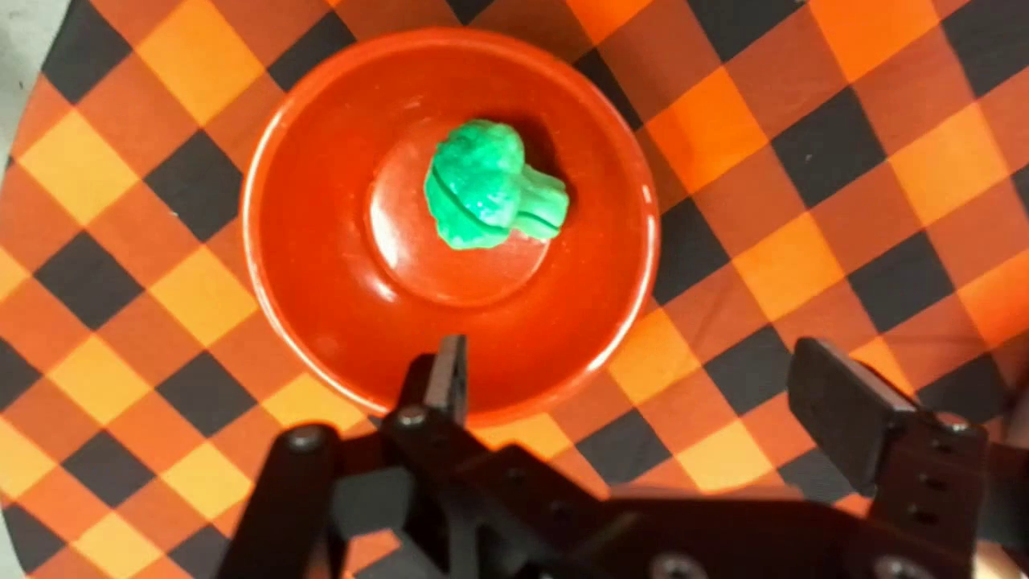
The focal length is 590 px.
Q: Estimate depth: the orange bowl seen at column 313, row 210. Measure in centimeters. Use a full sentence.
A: The orange bowl seen at column 313, row 210 has a depth from the camera of 26.9 centimeters.
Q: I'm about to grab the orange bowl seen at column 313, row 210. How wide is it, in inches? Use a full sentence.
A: The real-world width of the orange bowl seen at column 313, row 210 is close to 6.4 inches.
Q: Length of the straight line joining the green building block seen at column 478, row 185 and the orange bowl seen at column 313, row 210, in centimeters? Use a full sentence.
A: Taking depth into account, the green building block seen at column 478, row 185 and the orange bowl seen at column 313, row 210 are 9.0 centimeters apart.
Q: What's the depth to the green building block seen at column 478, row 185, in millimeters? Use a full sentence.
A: The camera is separated from the green building block seen at column 478, row 185 by 224 millimeters.
